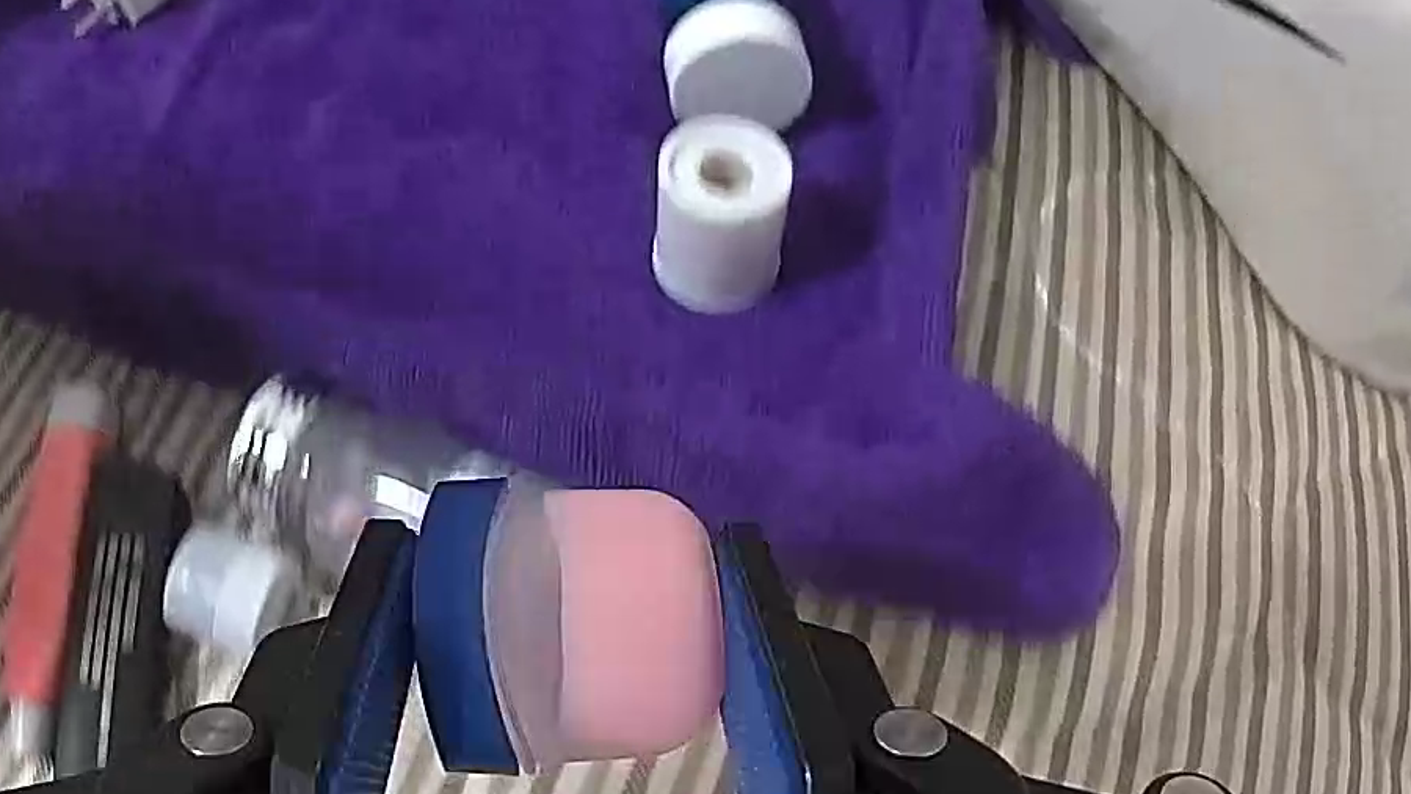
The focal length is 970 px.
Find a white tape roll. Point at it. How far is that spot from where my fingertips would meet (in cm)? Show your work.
Where the fingertips would meet: at (572, 571), depth ≈ 12.9 cm
White tape roll: at (721, 174), depth ≈ 20.5 cm
Ahead = object depth − fingertip depth = 20.5 − 12.9 = 7.6 cm
Right of the fingertips ≈ 3.3 cm
Down from the fingertips ≈ -6.4 cm
Straight-line distance = √(ahead² + right² + down²) = √(7.6² + 3.3² + (-6.4)²) = 10.5 cm
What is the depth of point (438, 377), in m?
0.171
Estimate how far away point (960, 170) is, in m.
0.195
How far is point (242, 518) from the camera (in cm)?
19.5
